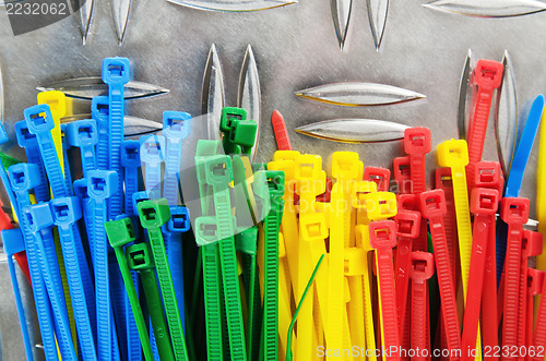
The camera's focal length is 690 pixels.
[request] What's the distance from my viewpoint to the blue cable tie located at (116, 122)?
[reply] I'd estimate 0.106 m.
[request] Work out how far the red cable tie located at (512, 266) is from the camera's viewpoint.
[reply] Its depth is about 0.111 m.
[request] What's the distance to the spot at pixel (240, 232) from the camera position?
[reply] The spot at pixel (240, 232) sits about 0.101 m away.
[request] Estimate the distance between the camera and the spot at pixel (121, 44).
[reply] It's roughly 0.111 m from the lens.
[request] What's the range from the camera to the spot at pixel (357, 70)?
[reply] That's 0.115 m.
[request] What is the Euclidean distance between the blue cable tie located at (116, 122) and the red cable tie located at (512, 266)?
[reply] That's roughly 0.067 m.
